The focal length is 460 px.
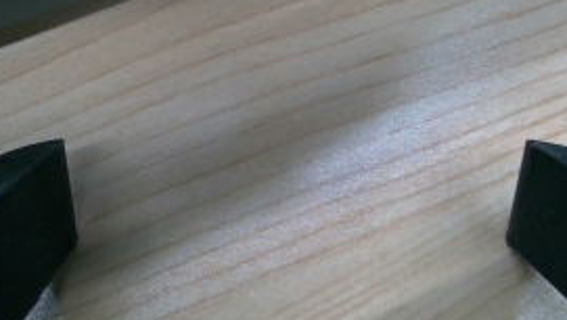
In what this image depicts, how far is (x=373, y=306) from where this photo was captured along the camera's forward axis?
0.126 m

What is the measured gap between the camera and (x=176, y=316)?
12.0cm

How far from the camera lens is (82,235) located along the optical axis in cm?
12.5

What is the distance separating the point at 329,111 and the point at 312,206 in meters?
0.032

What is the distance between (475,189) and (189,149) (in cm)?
8.7

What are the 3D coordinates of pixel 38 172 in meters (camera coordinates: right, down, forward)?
(-0.045, 0.002, 0.080)

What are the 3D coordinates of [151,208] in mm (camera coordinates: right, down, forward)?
(-38, 14, 130)

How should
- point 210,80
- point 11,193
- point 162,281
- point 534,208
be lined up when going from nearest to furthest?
point 11,193, point 534,208, point 162,281, point 210,80

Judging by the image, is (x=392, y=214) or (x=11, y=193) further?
(x=392, y=214)

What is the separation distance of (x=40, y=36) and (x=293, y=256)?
11.2cm

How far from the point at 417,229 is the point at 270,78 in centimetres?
6.5

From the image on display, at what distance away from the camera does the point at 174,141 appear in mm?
139

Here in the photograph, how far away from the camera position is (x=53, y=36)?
0.148 metres

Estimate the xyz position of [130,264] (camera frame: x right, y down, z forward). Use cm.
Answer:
(-4.2, 2.9, 12.4)

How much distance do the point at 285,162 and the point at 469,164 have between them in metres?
0.056

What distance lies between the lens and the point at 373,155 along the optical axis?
5.60 inches

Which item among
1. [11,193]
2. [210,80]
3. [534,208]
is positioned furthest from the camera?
[210,80]

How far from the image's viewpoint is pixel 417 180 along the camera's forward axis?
0.141 m

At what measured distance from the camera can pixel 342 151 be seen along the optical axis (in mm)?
142

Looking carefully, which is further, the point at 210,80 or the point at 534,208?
the point at 210,80

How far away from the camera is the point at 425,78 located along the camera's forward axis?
155 millimetres

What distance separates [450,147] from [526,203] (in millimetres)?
47

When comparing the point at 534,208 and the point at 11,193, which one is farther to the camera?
the point at 534,208
